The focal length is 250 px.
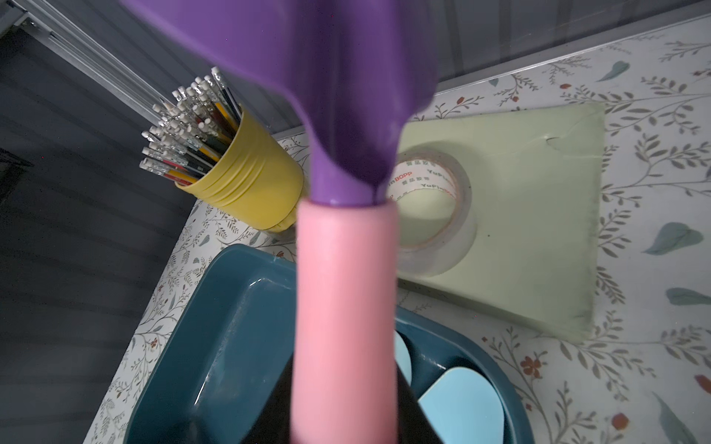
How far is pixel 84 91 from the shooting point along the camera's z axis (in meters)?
0.462

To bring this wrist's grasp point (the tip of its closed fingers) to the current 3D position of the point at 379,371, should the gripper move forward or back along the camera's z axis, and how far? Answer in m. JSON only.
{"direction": "back", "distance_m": 0.044}

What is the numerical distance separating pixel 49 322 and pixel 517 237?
66.6cm

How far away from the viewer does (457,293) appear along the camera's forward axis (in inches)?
7.88

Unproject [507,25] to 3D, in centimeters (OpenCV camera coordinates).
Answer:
(20.7, -22.7, 31.4)

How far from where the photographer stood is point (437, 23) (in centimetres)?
33.0

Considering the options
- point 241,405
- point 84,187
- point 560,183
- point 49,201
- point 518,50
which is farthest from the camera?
point 84,187

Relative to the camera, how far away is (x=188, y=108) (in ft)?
0.869

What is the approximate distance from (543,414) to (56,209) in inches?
27.06

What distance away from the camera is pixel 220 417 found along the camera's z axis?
0.296m

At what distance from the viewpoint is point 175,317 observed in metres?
0.438

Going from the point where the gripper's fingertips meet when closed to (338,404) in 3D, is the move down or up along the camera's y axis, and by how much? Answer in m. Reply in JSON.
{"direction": "up", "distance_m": 0.016}

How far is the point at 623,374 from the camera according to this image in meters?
0.166

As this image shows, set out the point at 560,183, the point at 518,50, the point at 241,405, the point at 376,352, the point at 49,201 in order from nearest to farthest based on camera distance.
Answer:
1. the point at 376,352
2. the point at 560,183
3. the point at 241,405
4. the point at 518,50
5. the point at 49,201

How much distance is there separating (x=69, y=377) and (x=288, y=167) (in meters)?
0.512

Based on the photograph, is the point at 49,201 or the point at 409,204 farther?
the point at 49,201

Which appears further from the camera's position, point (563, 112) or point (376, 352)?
point (563, 112)

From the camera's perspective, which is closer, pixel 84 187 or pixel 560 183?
pixel 560 183

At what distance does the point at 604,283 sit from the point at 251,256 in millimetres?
333

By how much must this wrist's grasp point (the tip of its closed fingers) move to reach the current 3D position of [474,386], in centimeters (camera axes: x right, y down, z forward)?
(9.5, 6.4, 8.7)

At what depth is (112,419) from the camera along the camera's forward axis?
15.83 inches

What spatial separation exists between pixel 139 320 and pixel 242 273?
1.121 feet

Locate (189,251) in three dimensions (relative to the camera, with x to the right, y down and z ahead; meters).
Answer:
(-0.317, 0.065, 0.511)

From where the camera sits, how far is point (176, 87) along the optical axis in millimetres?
538

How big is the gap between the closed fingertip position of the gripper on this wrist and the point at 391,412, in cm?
4.4

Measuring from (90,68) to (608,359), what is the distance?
804 mm

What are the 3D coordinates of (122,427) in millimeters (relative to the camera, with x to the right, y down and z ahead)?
(-344, 303, 384)
